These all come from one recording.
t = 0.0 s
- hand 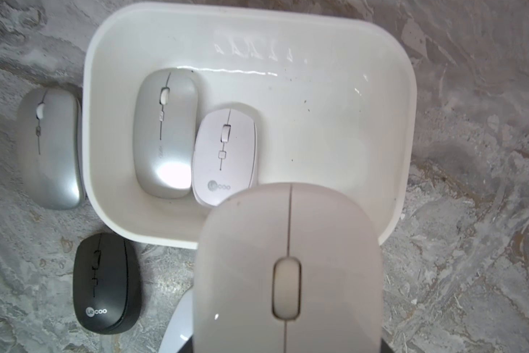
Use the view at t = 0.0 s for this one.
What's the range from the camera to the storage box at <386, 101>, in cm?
20.7cm.

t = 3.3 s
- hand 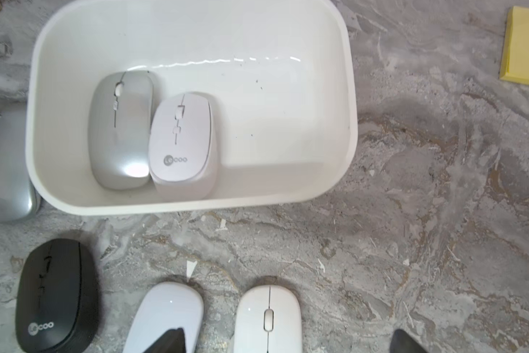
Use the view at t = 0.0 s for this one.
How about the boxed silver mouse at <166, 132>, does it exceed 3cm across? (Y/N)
Y.

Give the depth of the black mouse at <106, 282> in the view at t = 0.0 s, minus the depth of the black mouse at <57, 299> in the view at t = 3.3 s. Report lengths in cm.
3.2cm.

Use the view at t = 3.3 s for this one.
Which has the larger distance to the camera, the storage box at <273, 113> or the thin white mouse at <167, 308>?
The storage box.

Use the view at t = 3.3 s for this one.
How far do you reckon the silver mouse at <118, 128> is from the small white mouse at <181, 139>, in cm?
6.4cm.

